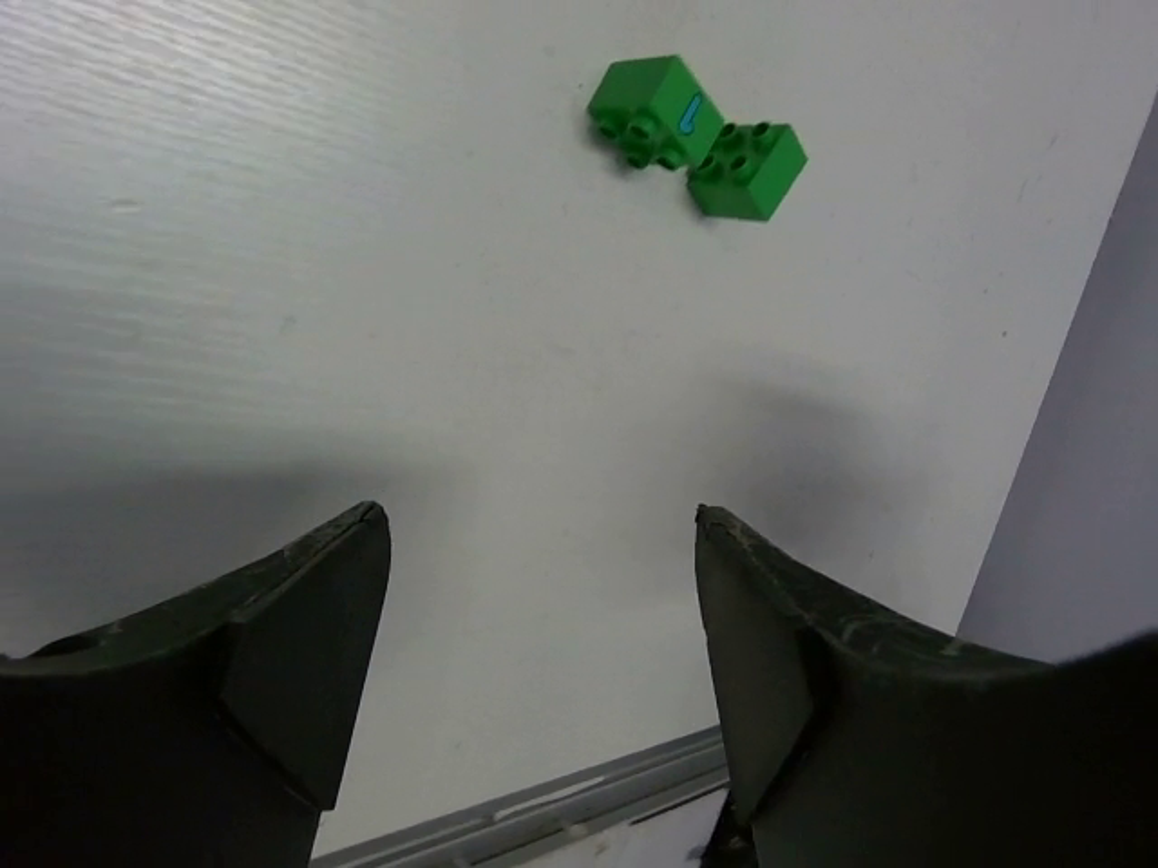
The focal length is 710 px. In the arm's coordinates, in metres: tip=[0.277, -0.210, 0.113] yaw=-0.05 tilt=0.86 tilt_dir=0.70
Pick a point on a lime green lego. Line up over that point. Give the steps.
Lime green lego: at (648, 107)
Spot straight below the gripper: (340, 410)
Error right in the picture ≈ 0.097 m
Error up in the picture ≈ 0.090 m
Picture right, in the arm's axes = (cos(yaw), sin(yaw)) = (cos(-0.05), sin(-0.05)) = (0.999, -0.050)
Picture up, in the arm's axes = (-sin(yaw), cos(yaw)) = (0.050, 0.999)
Move = error right · picture right + error up · picture up = 0.097 · (0.999, -0.050) + 0.090 · (0.050, 0.999) = (0.101, 0.085) m
Goal = tip + move = (0.277, -0.210) + (0.101, 0.085) = (0.378, -0.125) m
Length of the move = √(0.101² + 0.085²) = 0.132 m
Lined up to begin with (within 0.02 m)? 0.132 ≥ 0.02, so no
